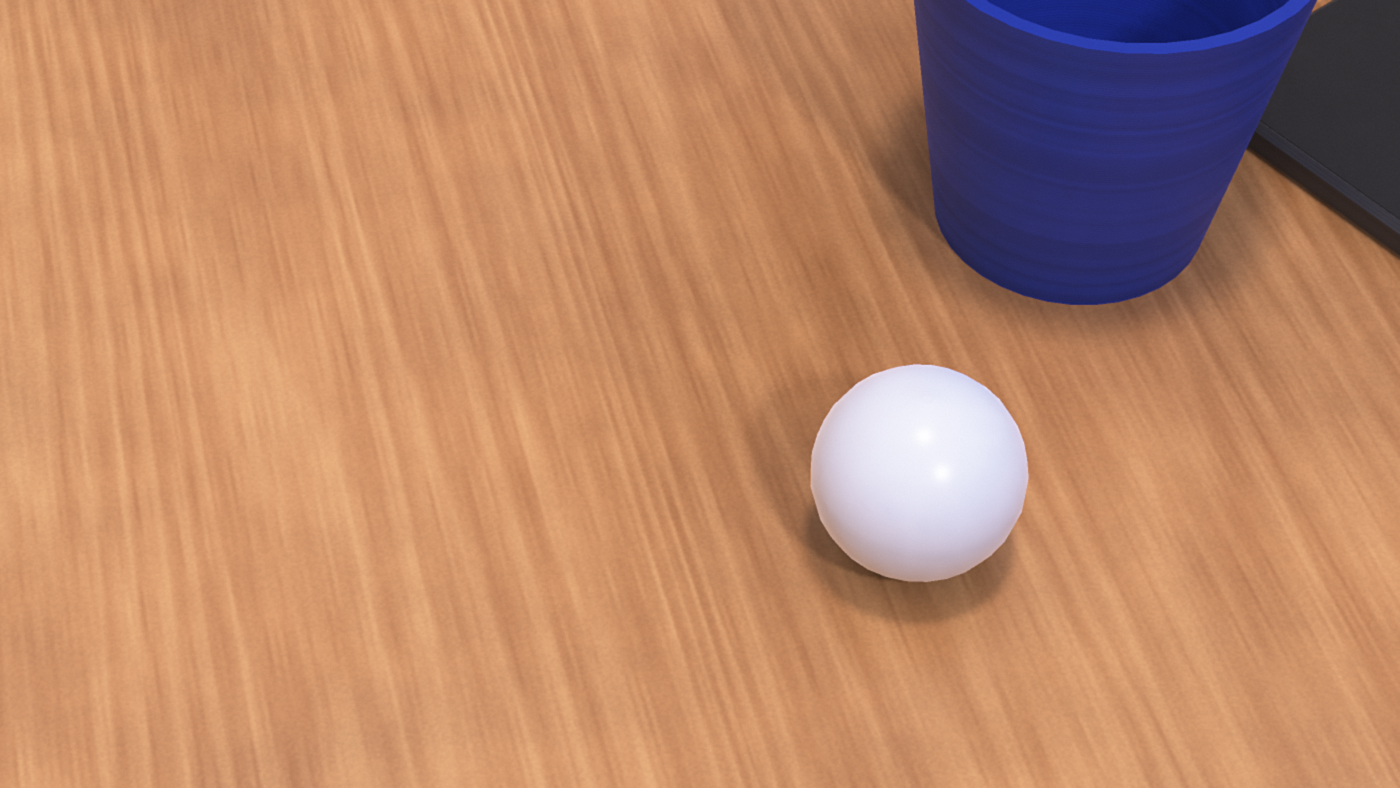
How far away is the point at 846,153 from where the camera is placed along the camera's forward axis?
0.541 meters

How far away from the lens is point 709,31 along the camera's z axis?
0.569 metres

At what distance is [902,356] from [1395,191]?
0.377 ft

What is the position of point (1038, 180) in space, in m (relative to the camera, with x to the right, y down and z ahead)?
(0.066, -0.042, 0.481)

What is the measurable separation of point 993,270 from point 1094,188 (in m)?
0.039

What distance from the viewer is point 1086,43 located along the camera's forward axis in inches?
17.60

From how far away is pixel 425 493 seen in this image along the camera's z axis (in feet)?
1.554

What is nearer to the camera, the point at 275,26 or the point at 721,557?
the point at 721,557

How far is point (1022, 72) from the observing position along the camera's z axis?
1.503 ft

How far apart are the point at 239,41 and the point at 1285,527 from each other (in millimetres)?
259

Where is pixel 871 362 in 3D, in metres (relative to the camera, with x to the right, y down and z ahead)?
(0.035, -0.006, 0.499)

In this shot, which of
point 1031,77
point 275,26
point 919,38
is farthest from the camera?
point 275,26

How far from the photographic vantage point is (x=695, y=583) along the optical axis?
18.11 inches

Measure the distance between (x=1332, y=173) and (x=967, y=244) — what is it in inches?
3.25

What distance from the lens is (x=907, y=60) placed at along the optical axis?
1.847 feet

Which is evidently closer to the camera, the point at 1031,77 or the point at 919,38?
the point at 1031,77

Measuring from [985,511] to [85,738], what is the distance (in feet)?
0.537

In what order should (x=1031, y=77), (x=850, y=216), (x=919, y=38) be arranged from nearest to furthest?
1. (x=1031, y=77)
2. (x=919, y=38)
3. (x=850, y=216)

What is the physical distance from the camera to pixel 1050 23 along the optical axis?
0.530 m

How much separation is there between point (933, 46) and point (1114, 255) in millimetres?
58

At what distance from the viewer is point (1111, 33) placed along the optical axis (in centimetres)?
53.0

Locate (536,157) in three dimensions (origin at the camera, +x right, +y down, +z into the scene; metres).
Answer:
(-0.036, -0.052, 0.539)
